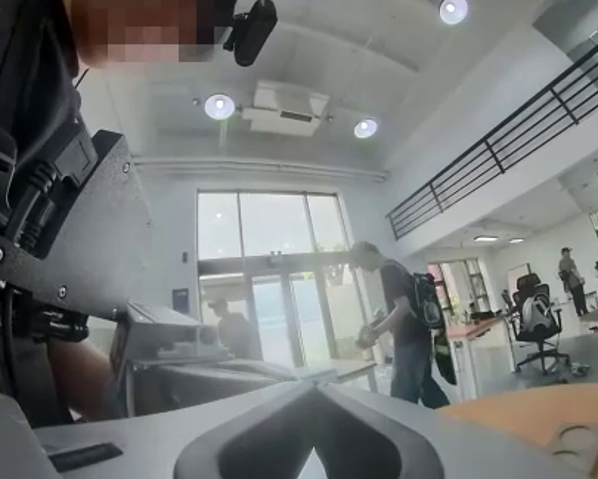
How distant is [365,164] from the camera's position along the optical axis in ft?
24.10

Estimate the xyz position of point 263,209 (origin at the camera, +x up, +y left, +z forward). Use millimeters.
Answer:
(873, 1015, 6388)

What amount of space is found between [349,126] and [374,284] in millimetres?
4976

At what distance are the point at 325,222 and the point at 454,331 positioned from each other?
4980 millimetres

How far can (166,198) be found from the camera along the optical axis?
17.401ft

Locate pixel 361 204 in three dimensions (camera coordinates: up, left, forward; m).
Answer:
(1.164, -2.014, 7.128)

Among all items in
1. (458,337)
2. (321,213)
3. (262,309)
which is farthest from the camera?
(321,213)

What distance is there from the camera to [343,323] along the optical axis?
18.913 ft

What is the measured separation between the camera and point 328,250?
21.346 feet

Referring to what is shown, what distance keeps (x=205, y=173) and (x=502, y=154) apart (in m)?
7.27

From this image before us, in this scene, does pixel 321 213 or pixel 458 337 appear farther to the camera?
pixel 321 213

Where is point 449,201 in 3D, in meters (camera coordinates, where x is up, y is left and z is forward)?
(1.064, -3.854, 5.044)

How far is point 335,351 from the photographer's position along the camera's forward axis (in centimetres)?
536.6

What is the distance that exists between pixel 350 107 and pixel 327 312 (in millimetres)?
5974

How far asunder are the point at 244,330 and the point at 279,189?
4.08 metres

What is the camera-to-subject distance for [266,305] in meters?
5.35

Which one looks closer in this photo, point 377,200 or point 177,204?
point 177,204

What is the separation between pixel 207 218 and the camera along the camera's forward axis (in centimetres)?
573.9

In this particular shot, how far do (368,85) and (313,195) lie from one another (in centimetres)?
364.9

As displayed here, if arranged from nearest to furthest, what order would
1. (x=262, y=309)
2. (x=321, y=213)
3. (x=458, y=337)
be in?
(x=458, y=337) < (x=262, y=309) < (x=321, y=213)

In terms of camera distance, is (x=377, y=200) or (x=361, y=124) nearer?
(x=361, y=124)

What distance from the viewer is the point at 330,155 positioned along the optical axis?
6.95 m

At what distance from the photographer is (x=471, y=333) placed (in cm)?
209.2
